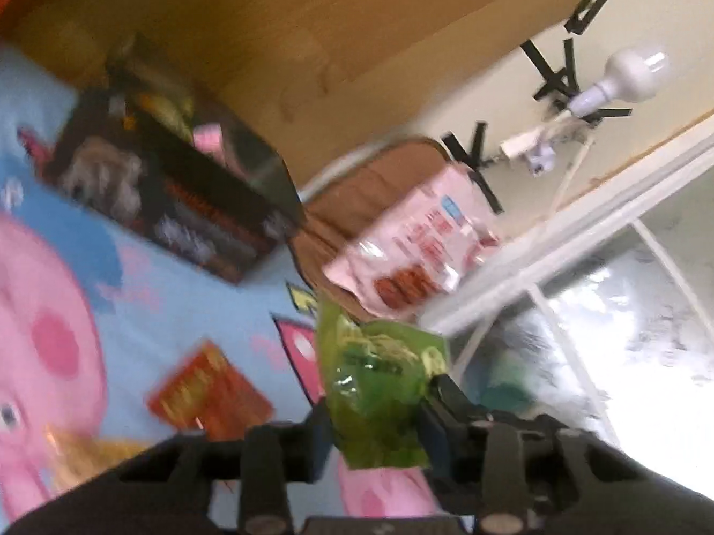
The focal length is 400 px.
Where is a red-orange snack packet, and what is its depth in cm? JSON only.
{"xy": [207, 396], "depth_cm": 22.7}
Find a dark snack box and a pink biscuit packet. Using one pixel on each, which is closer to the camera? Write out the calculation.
Dark snack box: at (219, 205), depth ≈ 25.2 cm
Pink biscuit packet: at (428, 241), depth ≈ 51.0 cm
Compare the depths: 25.2 < 51.0
Closer: dark snack box
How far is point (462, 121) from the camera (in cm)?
49.2
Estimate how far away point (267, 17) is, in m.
0.29
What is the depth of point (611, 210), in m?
0.72
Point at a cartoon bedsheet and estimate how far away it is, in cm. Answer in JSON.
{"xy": [67, 316], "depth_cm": 15.9}
